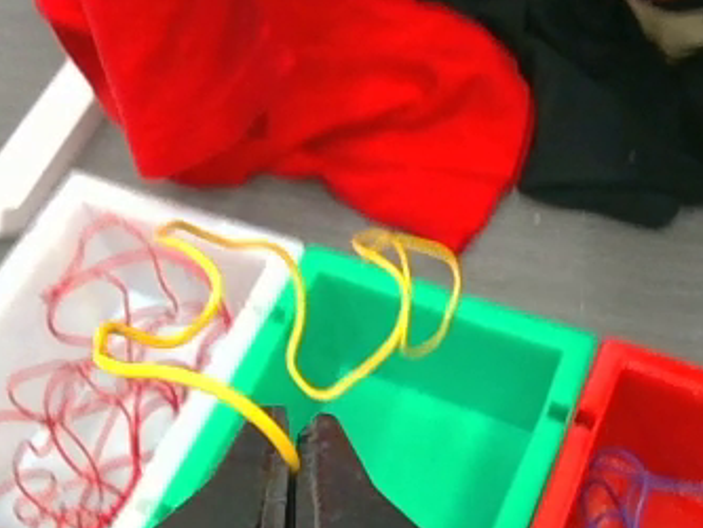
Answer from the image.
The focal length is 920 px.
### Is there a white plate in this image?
No.

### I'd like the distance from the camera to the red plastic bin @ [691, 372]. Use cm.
32.3

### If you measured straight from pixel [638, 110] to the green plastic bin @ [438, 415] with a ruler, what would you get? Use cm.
18.6

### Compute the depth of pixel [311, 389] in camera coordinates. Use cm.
39.5

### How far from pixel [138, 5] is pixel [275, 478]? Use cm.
23.4

